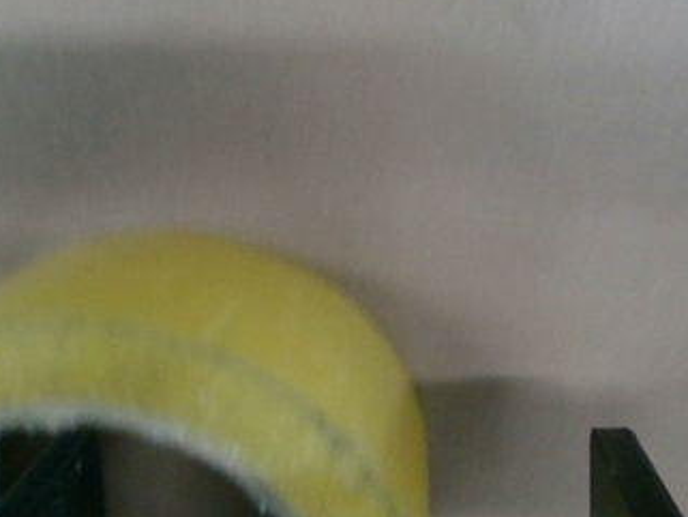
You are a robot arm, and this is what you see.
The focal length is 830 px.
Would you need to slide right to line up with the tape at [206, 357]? No.
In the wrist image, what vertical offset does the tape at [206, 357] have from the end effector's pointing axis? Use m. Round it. Target offset 0.03 m up.
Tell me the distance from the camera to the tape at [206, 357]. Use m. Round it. About 0.12 m from the camera.
